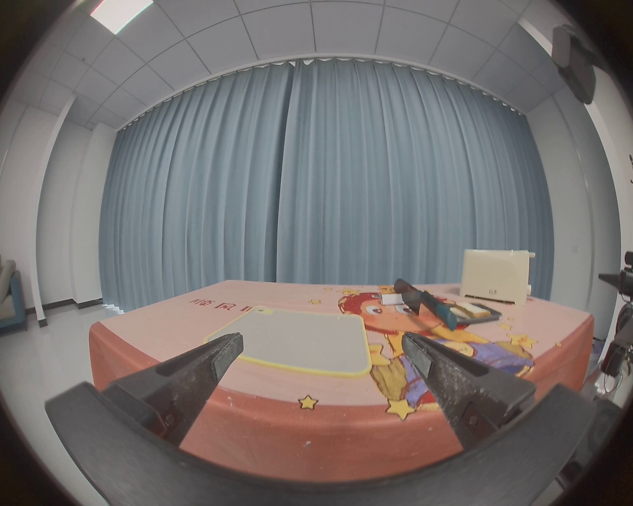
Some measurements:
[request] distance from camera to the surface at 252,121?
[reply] It's about 1.20m away.
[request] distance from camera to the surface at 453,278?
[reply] It's about 1.14m away.
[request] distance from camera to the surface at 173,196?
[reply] It's about 1.29m away.
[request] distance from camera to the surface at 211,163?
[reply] It's about 1.22m away.
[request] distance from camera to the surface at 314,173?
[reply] It's about 1.19m away.
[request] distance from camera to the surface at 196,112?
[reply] It's about 1.26m away.
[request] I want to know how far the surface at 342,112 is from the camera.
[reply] Looks like 1.17m.
